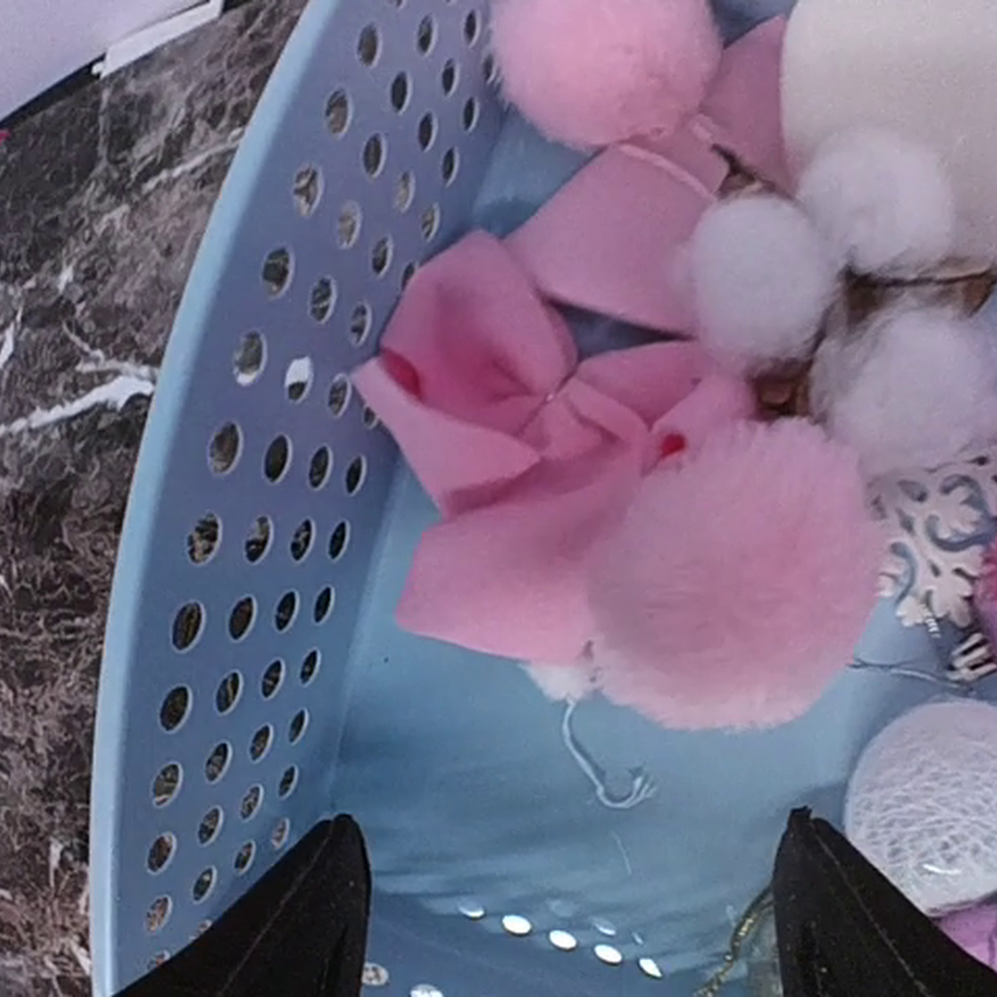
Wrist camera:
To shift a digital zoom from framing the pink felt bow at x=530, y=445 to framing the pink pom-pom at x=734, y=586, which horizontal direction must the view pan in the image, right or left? right
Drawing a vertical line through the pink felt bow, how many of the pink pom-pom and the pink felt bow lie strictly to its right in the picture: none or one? one
